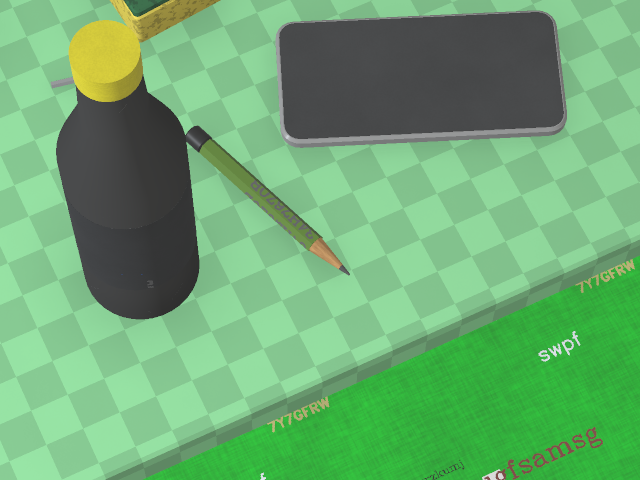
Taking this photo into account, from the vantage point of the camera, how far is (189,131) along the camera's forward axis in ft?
3.619

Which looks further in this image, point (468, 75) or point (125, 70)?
point (468, 75)

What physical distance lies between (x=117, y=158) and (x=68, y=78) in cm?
21.2

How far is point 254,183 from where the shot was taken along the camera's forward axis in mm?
1092

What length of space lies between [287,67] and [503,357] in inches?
34.88

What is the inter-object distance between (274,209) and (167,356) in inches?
3.75

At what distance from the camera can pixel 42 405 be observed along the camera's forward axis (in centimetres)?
105.3

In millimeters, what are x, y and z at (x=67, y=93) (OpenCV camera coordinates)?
(-136, -79, 1123)

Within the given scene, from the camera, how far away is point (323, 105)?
3.651 ft

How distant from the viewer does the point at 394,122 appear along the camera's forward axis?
110.9 centimetres

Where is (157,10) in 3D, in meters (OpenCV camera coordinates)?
(-0.087, -0.122, 1.114)

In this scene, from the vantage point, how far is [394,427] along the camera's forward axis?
1934mm

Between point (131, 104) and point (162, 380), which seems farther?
point (162, 380)

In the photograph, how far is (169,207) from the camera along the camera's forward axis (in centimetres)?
96.6

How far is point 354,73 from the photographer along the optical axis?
112.1 centimetres

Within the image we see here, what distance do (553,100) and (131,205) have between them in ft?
0.909

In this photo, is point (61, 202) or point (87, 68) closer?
point (87, 68)
